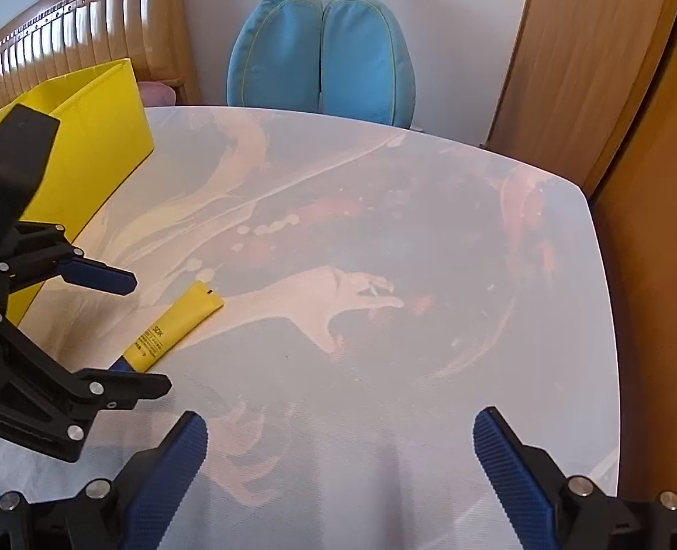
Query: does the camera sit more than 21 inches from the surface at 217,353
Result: no
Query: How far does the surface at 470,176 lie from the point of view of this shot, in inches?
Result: 13.2
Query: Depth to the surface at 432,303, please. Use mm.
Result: 243
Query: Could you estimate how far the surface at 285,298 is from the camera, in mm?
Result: 244
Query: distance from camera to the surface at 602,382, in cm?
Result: 20.4
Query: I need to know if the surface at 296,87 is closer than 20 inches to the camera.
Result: no
